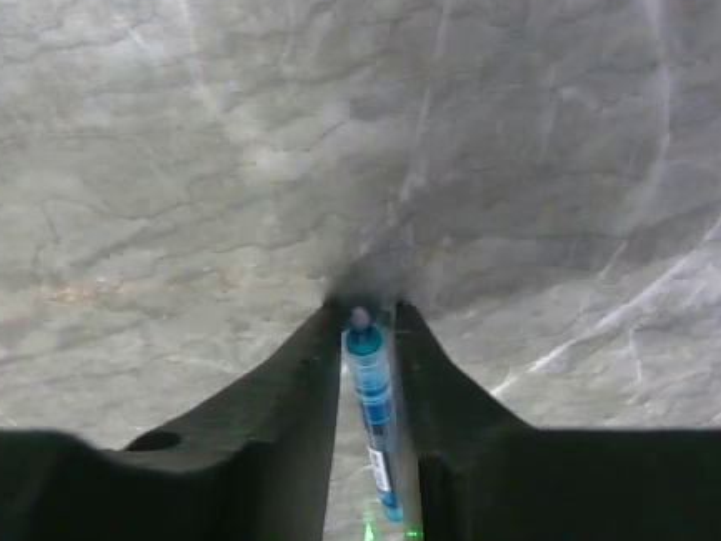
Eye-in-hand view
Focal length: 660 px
The spot at pixel column 615, row 343 — depth?

6.5 inches

The spot at pixel column 485, row 248 — depth?

5.3 inches

The spot at pixel column 228, row 375 — depth?

6.7 inches

The spot at pixel column 681, row 117 — depth?

4.3 inches

The spot at pixel column 528, row 526 — depth?

1.3 inches

The spot at pixel column 192, row 162 — depth?

4.5 inches

For this image, determine the depth of the spot at pixel column 317, row 107.

4.2 inches

